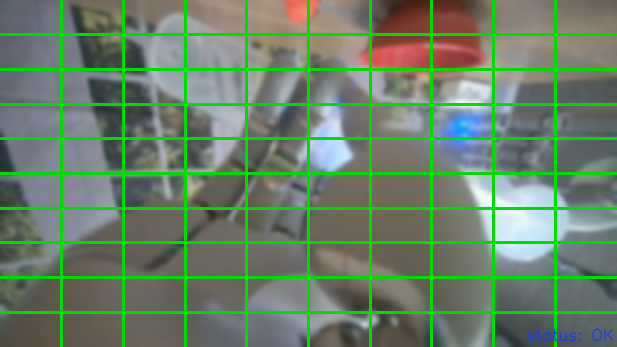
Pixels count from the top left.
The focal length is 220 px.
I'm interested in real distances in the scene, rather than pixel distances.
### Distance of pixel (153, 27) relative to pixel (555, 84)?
Approximately 209.2cm.

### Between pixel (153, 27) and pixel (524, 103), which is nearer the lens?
Pixel (153, 27).

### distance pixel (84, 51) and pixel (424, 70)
Approximately 64.5cm.

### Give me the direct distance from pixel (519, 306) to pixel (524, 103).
Approximately 130.8cm.

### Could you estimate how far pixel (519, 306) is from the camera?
Approximately 150.9cm.

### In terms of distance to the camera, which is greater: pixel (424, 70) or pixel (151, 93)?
Pixel (151, 93).

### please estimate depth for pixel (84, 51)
Approximately 42.9cm.

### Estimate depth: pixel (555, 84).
Approximately 136.1cm.

